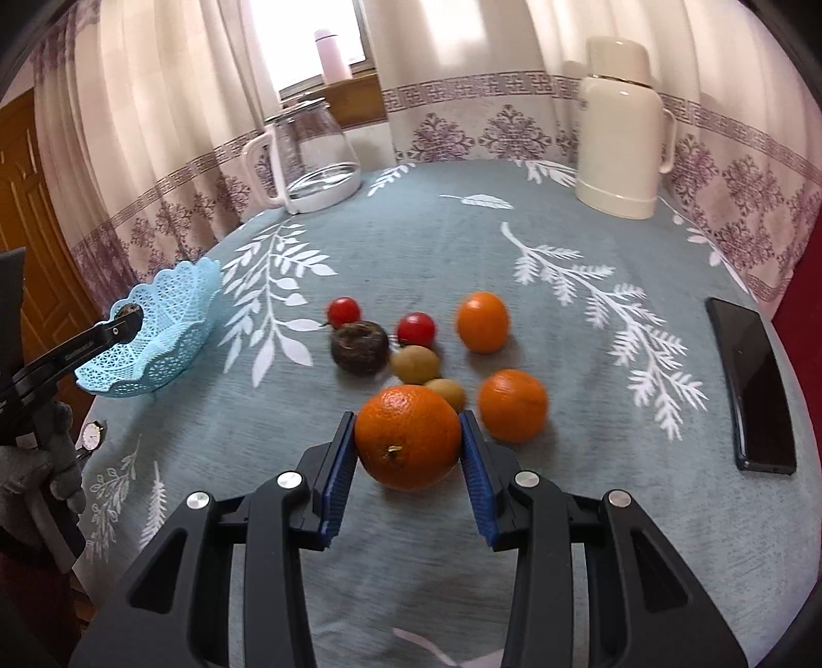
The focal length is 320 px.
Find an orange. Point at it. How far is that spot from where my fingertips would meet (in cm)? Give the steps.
Where the fingertips would meet: at (411, 425), depth ≈ 12.9 cm
Orange: at (406, 430), depth ≈ 9.7 cm
Forward = object depth - fingertip depth = 9.7 - 12.9 = -3.2 cm
Right of the fingertips ≈ -0.2 cm
Down from the fingertips ≈ -0.8 cm
Distance = √(forward² + right² + down²) = √((-3.2)² + (-0.2)² + (-0.8)²) = 3.3 cm
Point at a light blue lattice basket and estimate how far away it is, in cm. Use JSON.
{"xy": [175, 302], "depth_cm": 32.7}
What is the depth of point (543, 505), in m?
0.063
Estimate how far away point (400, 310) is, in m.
0.260
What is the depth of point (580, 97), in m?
0.265
